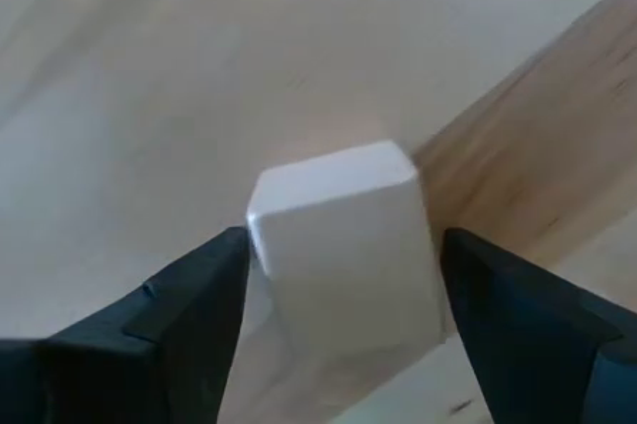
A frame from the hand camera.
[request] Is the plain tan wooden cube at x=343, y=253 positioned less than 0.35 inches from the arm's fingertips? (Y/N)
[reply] N
